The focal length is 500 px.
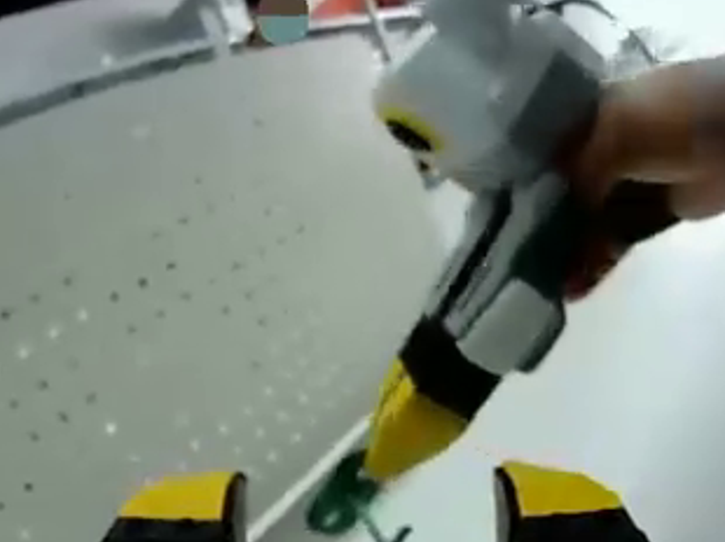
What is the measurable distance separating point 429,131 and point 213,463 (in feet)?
1.006

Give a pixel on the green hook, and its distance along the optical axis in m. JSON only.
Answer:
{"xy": [351, 505], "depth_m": 0.186}

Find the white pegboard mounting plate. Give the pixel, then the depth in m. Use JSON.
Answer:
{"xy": [52, 370], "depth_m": 0.278}

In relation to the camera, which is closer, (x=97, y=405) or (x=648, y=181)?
(x=648, y=181)

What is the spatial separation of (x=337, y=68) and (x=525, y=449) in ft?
1.325

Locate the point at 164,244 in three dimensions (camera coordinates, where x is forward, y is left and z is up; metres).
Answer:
(0.346, 0.145, 0.018)

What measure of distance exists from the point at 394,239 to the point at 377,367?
0.446ft

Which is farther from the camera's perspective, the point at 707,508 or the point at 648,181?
the point at 707,508

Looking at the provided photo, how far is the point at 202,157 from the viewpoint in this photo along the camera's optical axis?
37.3cm

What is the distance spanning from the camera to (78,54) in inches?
88.81

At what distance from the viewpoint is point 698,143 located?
0.139 metres

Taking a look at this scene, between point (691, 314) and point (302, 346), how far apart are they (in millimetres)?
362

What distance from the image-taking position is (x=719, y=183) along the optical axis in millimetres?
149

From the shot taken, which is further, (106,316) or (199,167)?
(199,167)

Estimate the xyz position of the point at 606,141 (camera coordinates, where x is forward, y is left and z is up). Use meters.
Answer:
(0.147, -0.081, 0.042)

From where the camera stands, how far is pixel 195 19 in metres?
2.499

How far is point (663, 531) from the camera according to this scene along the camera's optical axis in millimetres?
224

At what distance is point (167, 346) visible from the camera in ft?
1.120

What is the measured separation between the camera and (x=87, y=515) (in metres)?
0.278
